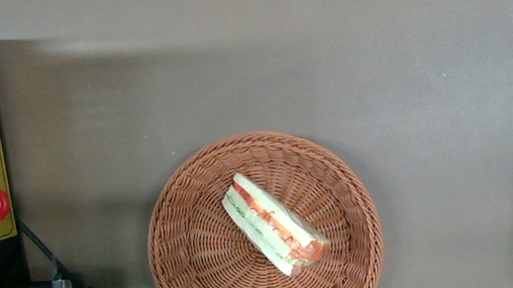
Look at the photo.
### False or true: the round reddish-brown basket at (184, 286) is not larger than the sandwich in real life?
False.

### Which item needs only a narrow doorway for the arm to carry it through, the round reddish-brown basket at (184, 286) or the sandwich?
The sandwich.

